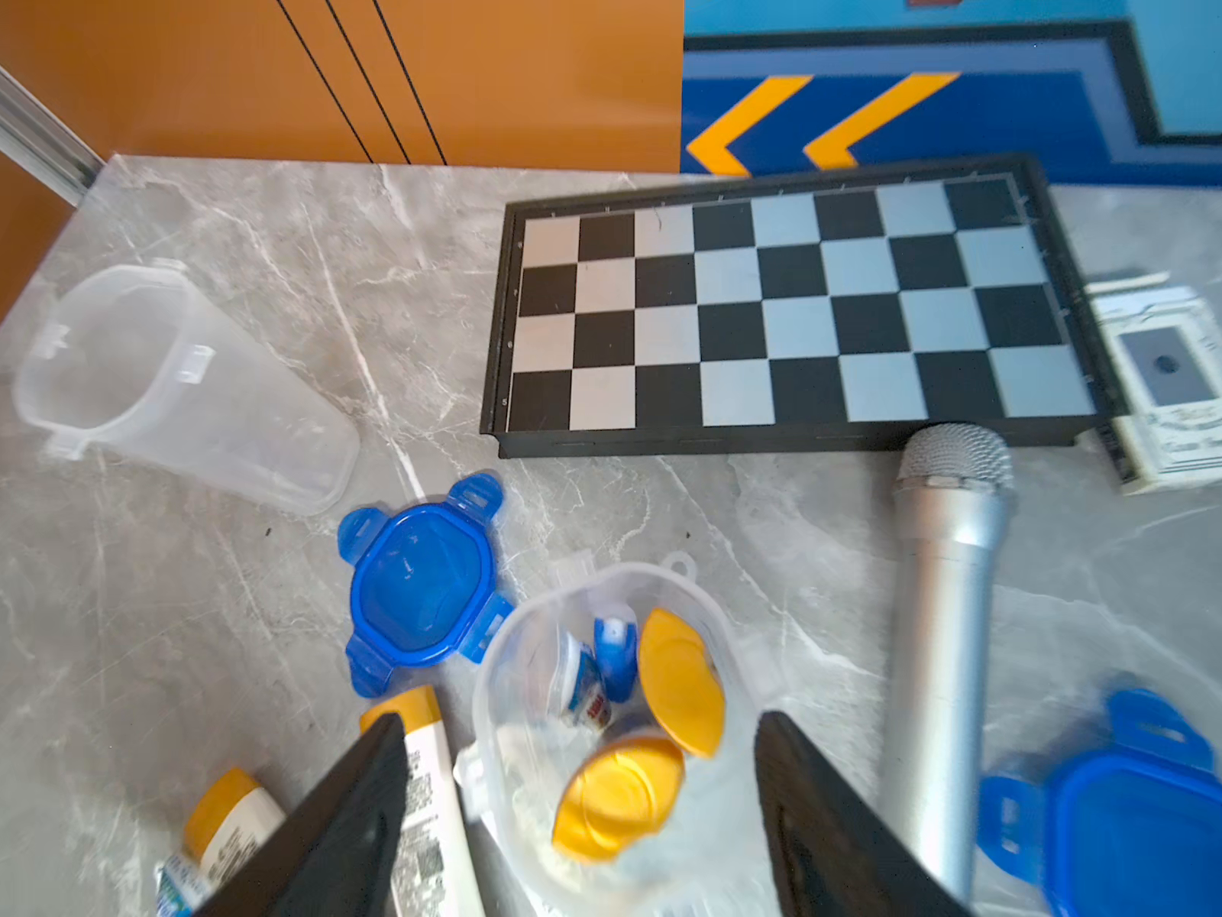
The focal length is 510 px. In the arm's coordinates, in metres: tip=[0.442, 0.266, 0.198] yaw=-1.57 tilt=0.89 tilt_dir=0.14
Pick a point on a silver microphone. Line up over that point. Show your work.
Silver microphone: pixel (942, 634)
Where the gripper would land: (644, 708)
Offset right in the image: about 0.131 m
Offset up in the image: about 0.030 m
Image right, in the arm's axes = (cos(yaw), sin(yaw)) = (cos(-1.57), sin(-1.57)) = (0.001, -1.000)
Image up, in the arm's axes = (-sin(yaw), cos(yaw)) = (1.000, 0.001)
Move = offset right * image right + offset up * image up = 0.131 * (0.001, -1.000) + 0.030 * (1.000, 0.001) = (0.030, -0.131) m
New position = tip + move = (0.442, 0.266) + (0.030, -0.131) = (0.472, 0.135) m
Distance to move = sqrt(0.030^2 + (-0.131)^2) = 0.134 m
Lined up before the move (within 0.02 m)? 0.134 >= 0.02, so no
